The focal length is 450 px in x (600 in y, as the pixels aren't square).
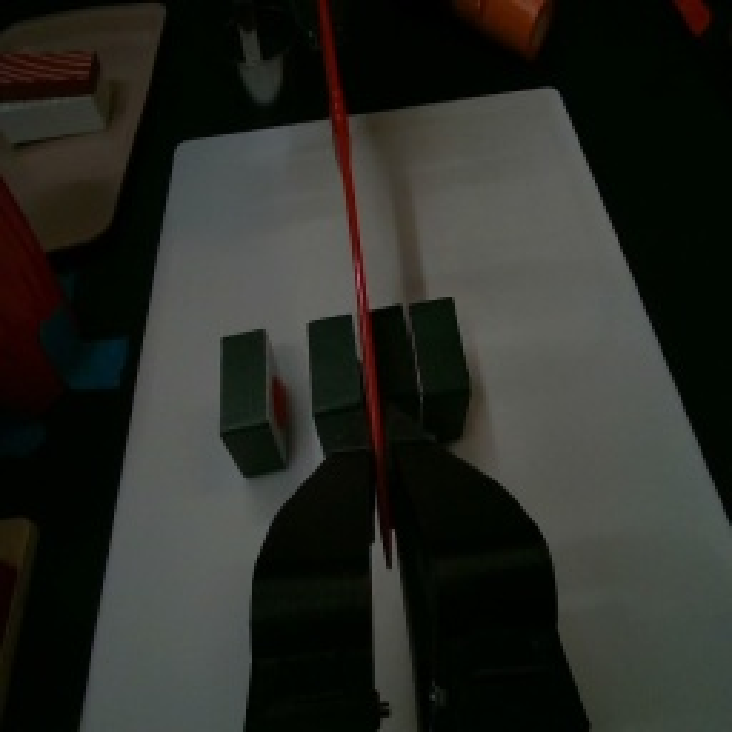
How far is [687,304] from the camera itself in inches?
9.58

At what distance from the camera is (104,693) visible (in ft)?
0.627

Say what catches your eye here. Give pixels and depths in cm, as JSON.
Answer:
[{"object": "white board", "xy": [544, 315], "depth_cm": 24.5}]

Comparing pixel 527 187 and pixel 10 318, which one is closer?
pixel 10 318

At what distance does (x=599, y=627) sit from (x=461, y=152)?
0.719 feet

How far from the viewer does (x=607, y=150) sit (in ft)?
0.947

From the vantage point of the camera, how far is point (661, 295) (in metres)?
0.246

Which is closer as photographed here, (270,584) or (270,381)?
(270,584)

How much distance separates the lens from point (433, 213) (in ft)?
0.908

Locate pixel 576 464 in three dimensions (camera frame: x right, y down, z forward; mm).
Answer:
(100, 34, 214)

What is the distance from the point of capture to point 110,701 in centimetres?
19.0

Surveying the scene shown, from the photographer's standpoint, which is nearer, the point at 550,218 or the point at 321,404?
the point at 321,404

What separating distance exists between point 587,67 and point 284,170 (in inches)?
8.83

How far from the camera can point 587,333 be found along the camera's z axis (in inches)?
9.43

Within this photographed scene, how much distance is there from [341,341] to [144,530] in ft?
0.390

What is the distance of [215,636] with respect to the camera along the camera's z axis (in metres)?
0.197

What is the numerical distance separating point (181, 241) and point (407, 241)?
142 millimetres

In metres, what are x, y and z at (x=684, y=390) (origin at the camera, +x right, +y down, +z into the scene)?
(0.161, 0.008, 0.225)
